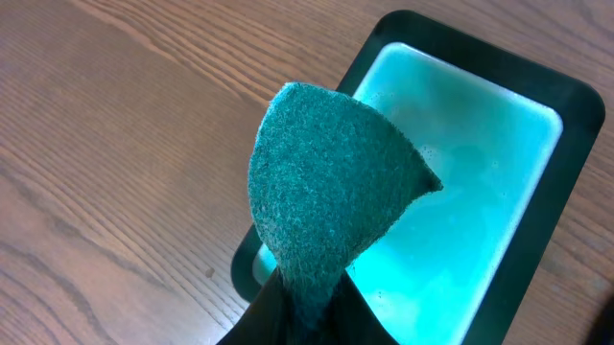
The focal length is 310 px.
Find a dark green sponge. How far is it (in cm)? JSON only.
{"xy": [340, 172], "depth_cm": 7.9}
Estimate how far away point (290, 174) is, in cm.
7.9
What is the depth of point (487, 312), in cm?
23.7
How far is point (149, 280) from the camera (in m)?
0.275
